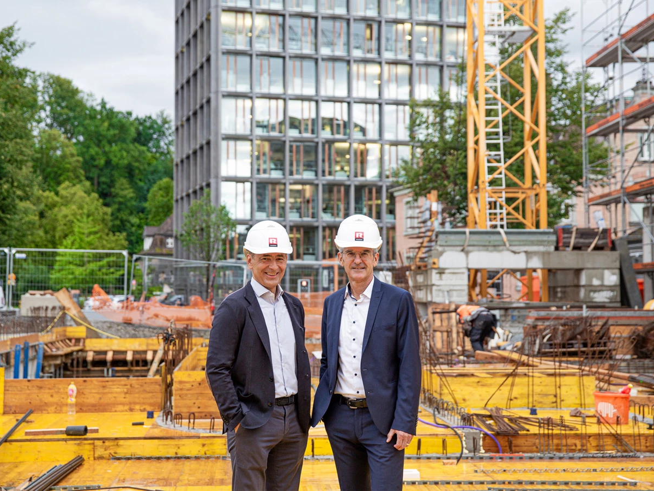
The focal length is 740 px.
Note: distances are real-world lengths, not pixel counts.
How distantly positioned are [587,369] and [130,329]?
16867 mm

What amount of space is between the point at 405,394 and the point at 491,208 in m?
30.7

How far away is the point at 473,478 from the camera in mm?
7885

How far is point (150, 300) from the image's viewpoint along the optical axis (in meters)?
28.8

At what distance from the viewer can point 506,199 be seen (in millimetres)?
38821

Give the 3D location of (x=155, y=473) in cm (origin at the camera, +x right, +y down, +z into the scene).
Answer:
(-196, 261, 841)

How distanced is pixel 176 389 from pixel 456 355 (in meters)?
6.41

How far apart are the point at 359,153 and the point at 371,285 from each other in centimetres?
5356

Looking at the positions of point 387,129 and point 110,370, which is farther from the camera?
point 387,129

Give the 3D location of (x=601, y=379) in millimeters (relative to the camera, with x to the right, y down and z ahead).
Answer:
(4555, 2231, 12336)

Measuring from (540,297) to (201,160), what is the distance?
125ft

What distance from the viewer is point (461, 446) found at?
8972mm

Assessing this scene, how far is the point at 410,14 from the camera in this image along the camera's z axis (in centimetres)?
5905

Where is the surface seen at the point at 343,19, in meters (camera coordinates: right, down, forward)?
(1.25, -17.66, 57.66)

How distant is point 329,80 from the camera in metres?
57.4

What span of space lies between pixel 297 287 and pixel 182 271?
6028mm

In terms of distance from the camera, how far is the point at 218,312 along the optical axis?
4772 millimetres

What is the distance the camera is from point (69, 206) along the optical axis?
212ft

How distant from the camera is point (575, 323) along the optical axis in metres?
16.0

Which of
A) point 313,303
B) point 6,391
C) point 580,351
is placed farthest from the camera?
point 313,303

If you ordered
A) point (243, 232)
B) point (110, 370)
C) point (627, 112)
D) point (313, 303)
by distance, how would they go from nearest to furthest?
point (110, 370)
point (627, 112)
point (313, 303)
point (243, 232)

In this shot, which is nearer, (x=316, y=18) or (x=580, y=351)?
(x=580, y=351)
